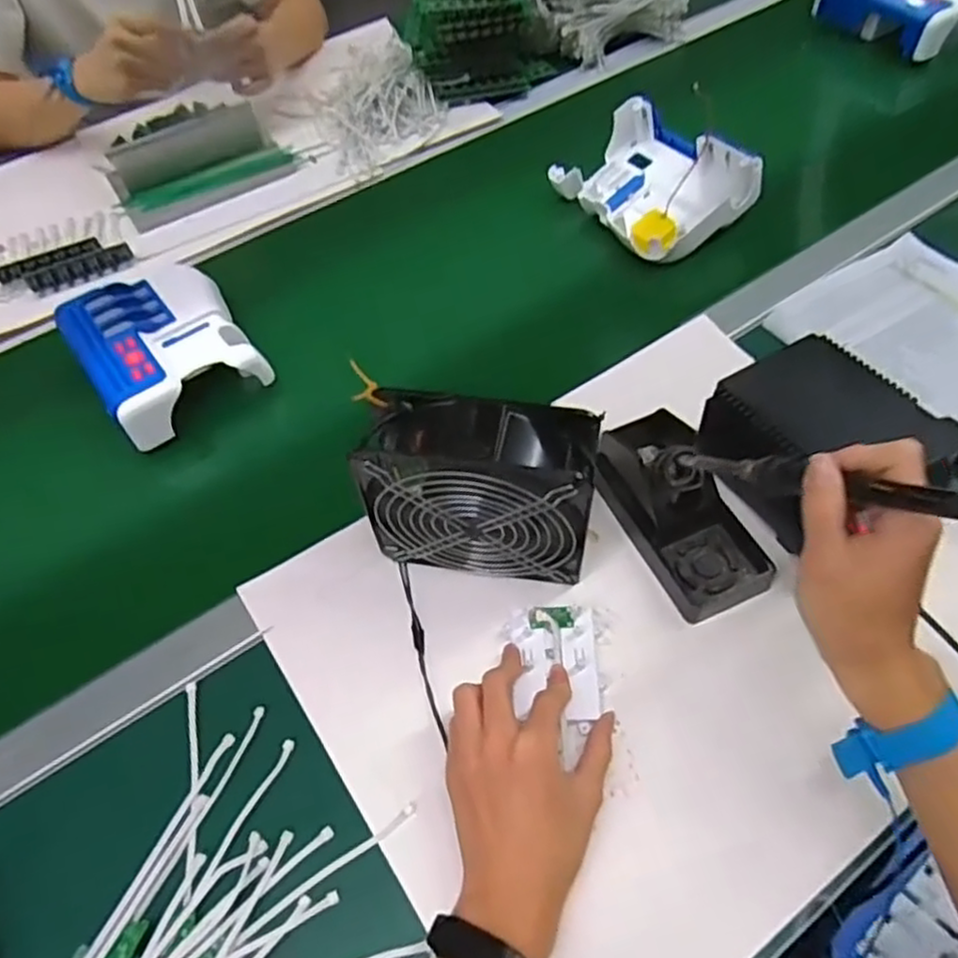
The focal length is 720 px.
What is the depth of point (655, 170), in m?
0.732
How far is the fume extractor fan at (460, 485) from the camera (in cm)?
50.1
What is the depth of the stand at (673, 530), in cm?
53.8
